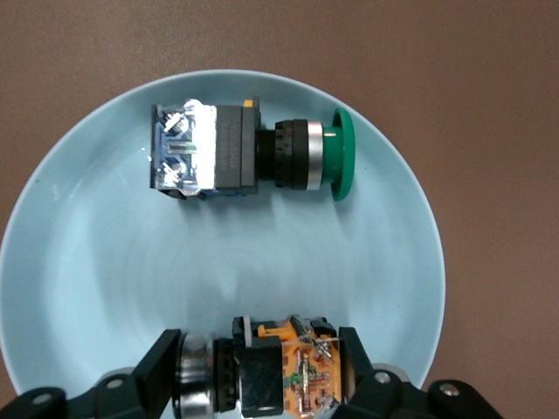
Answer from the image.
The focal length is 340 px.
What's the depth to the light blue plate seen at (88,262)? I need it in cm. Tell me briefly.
15.1 cm, roughly.
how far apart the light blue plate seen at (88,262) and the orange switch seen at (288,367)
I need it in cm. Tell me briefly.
Best guess: 10.0 cm.
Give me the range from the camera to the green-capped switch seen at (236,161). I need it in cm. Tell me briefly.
Roughly 12.9 cm from the viewpoint.
